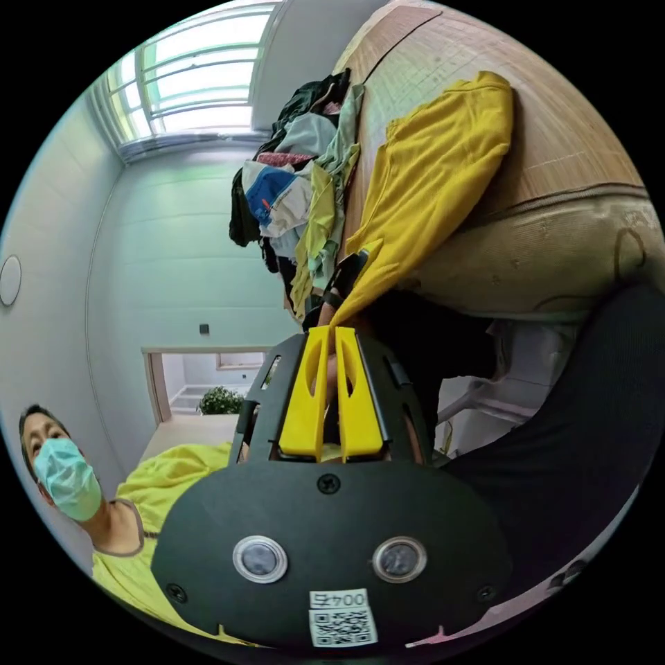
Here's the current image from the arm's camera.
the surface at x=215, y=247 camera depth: 1.96 m.
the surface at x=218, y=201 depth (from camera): 1.89 m.
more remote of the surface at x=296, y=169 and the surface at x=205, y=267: The surface at x=205, y=267.
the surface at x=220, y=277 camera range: 2.02 m.
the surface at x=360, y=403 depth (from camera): 0.07 m.
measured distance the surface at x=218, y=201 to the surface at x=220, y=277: 1.07 m.
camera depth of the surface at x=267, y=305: 2.27 m.
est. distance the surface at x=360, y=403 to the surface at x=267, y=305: 2.38 m.
